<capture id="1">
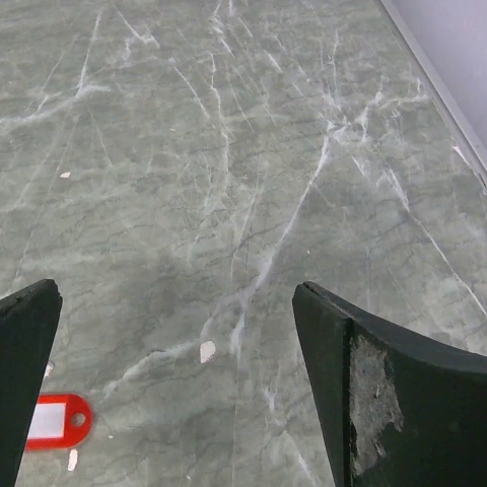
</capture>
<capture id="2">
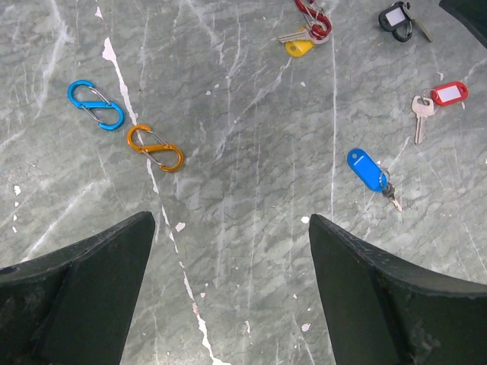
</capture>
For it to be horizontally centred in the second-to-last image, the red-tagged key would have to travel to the right.
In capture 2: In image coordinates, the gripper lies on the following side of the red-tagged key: left.
